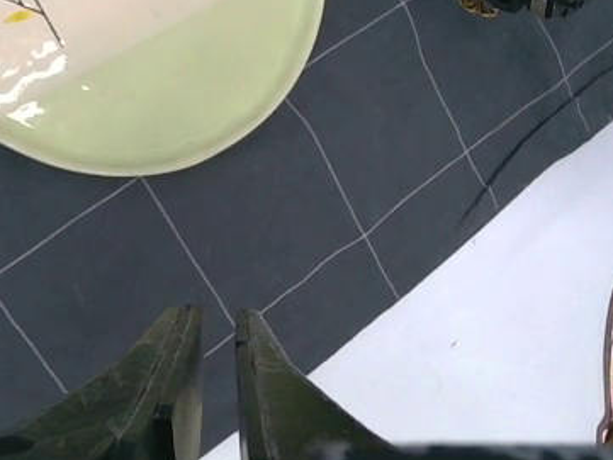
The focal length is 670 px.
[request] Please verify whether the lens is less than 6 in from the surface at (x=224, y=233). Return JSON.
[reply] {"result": false}
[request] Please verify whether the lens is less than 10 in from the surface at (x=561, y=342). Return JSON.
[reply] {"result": false}
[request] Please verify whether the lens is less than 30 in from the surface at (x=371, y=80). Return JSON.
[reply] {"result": true}
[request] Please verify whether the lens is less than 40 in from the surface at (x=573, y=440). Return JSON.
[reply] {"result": true}
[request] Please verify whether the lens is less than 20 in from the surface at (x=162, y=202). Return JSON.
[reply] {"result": true}
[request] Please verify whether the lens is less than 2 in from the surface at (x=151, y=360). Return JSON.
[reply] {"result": false}
